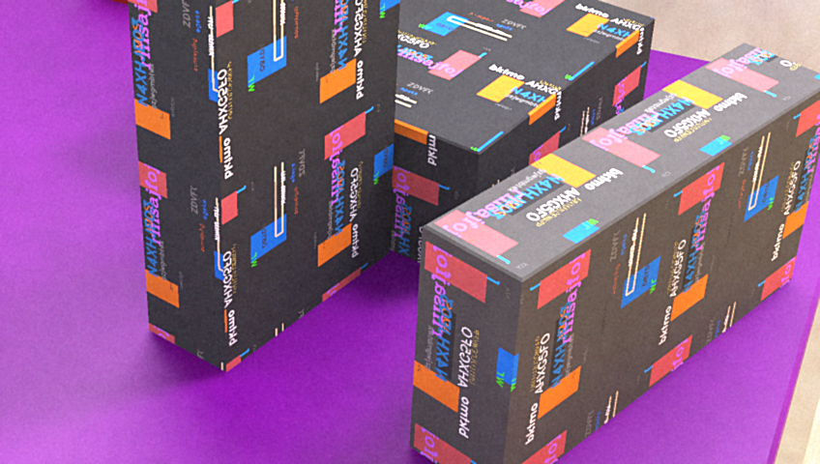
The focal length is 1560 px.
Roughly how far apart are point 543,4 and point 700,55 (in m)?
0.165

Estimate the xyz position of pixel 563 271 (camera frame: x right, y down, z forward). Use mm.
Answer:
(46, 12, 469)

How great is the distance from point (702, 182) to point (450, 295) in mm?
99

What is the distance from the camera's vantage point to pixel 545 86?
0.613 metres

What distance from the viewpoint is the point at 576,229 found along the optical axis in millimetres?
475

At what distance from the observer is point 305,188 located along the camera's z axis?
0.550 metres

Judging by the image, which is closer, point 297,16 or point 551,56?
point 297,16

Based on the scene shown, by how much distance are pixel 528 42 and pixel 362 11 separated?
0.125 meters

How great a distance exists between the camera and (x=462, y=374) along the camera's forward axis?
489 mm

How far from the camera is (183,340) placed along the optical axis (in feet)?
1.837

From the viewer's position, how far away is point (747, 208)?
0.553 metres

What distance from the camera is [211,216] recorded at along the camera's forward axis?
0.518 m

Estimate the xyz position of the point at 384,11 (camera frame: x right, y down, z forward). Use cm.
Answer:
(-0.9, -7.8, 54.9)

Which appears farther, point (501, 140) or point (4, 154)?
point (4, 154)

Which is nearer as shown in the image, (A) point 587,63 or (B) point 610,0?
(A) point 587,63

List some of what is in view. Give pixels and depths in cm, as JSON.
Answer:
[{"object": "box", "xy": [611, 262], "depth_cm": 49.0}]

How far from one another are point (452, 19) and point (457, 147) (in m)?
0.102

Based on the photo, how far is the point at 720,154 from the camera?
0.517m
